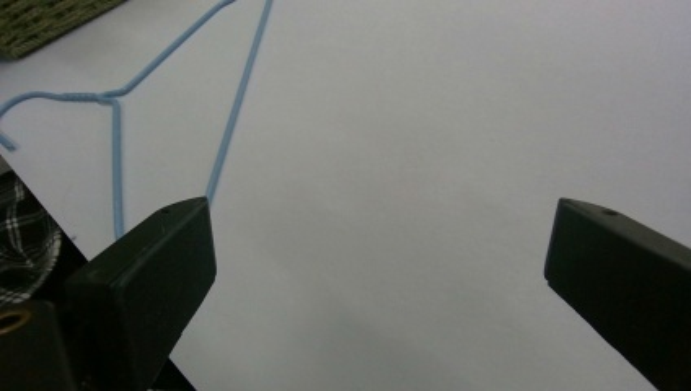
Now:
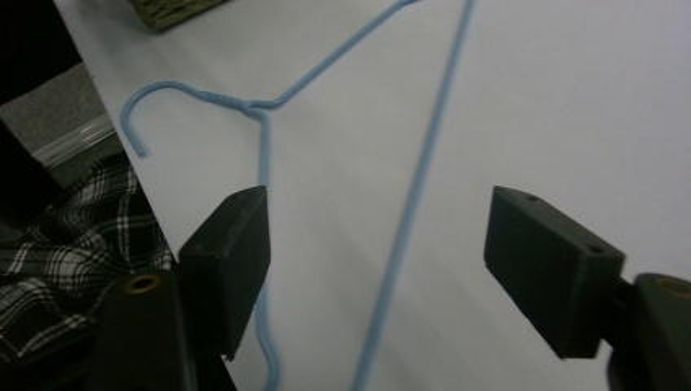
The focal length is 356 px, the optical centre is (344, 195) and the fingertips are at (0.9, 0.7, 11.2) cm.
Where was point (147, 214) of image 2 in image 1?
[35, 211]
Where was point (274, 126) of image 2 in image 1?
[124, 109]
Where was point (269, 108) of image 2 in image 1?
[120, 95]
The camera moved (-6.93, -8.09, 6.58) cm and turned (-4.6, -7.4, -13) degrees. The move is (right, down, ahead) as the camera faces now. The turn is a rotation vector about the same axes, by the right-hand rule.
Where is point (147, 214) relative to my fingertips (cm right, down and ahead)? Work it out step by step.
Same point in image 1: (35, 211)
Lens distortion: small
With the camera's turn undone = (35, 211) rotated by (4.6, 7.4, 13) degrees = (113, 123)
Parallax in y = 123 − 214 = -91 px
Pixels from centre = 123 − 195 = -72 px
Depth = (focal length × move down − pixels from centre × move ahead) / parallax = (356 × (-8.09) − (-72) × 6.58) / (-91) = (-2880.04 − (-473.76)) / (-91) = -2406.28 / (-91) = 26.4 cm
Right of the camera = (x − centre x) × depth / focal length = (147 − 344) × 26.4 / 356 = -14.6 cm
Down from the camera = (y − centre y) × depth / focal length = (214 − 195) × 26.4 / 356 = 1.4 cm
From the fingertips = (right, down, depth) − fingertips = (-14.6, 1.4, 26.4) − (0.9, 0.7, 11.2) = (-15.5, 0.7, 15.2) cm
Would the fingertips close on that exact spot? no
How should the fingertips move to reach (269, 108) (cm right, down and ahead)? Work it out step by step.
Same point in image 1: (120, 95)
Lens distortion: small
With the camera's turn undone = (120, 95) rotated by (4.6, 7.4, 13) degrees = (203, 30)
Parallax in y = 30 − 108 = -78 px
Pixels from centre = 30 − 195 = -165 px
Depth = (focal length × move down − pixels from centre × move ahead) / parallax = (356 × (-8.09) − (-165) × 6.58) / (-78) = (-2880.04 − (-1085.7)) / (-78) = -1794.34 / (-78) = 23.0 cm
Right of the camera = (x − centre x) × depth / focal length = (269 − 344) × 23.0 / 356 = -4.8 cm
Down from the camera = (y − centre y) × depth / focal length = (108 − 195) × 23.0 / 356 = -5.6 cm
From the fingertips = (right, down, depth) − fingertips = (-4.8, -5.6, 23.0) − (0.9, 0.7, 11.2) = (-5.7, -6.3, 11.8) cm
Would the fingertips close on that exact spot? no
